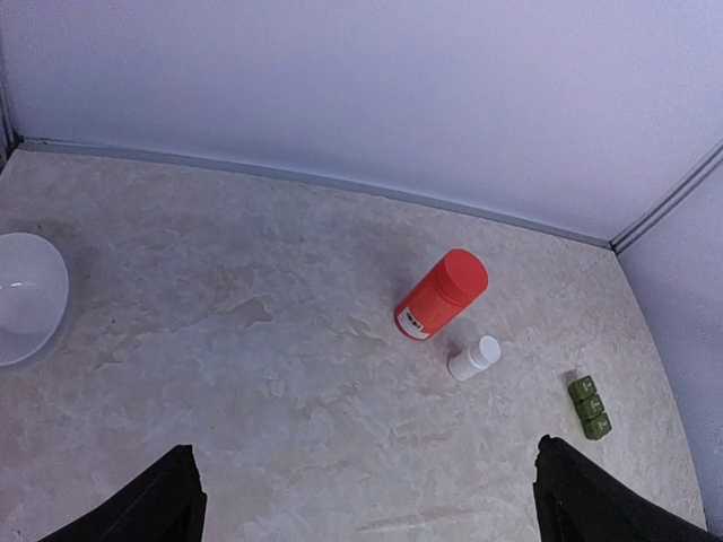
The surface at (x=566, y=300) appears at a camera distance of 60.0 cm.
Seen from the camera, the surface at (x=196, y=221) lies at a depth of 40.9 cm.
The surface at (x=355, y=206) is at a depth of 51.8 cm.
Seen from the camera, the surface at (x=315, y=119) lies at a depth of 46.4 cm.
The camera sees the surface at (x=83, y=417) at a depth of 25.8 cm.
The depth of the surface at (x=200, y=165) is 47.9 cm.
